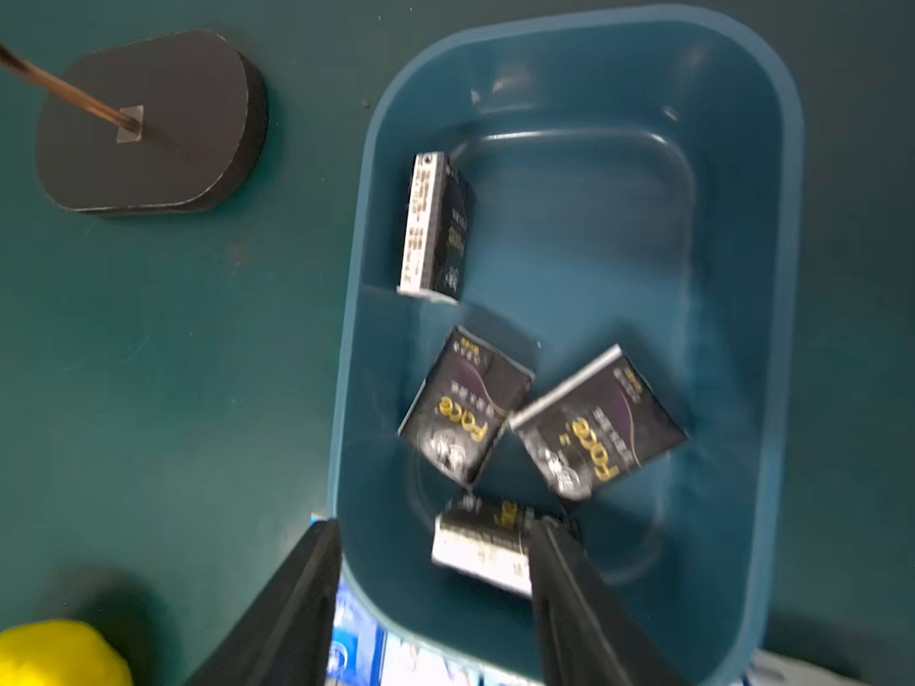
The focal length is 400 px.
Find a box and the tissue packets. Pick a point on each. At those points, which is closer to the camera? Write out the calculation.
Box: at (786, 232), depth ≈ 13.6 cm
Tissue packets: at (596, 422), depth ≈ 18.4 cm
Compare the depths: 13.6 < 18.4
Closer to the camera: box
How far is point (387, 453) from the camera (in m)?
0.21
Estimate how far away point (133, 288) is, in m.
0.33
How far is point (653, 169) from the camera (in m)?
0.20
